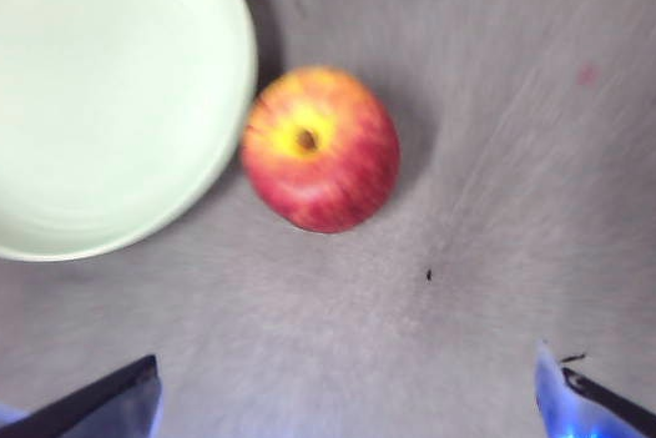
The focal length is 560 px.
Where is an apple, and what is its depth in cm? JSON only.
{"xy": [321, 149], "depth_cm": 23.8}
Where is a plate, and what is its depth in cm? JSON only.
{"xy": [82, 104], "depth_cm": 31.2}
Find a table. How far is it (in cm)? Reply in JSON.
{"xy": [505, 215], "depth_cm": 28.7}
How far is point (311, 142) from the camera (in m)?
0.240
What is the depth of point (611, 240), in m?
0.280
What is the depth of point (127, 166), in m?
0.305
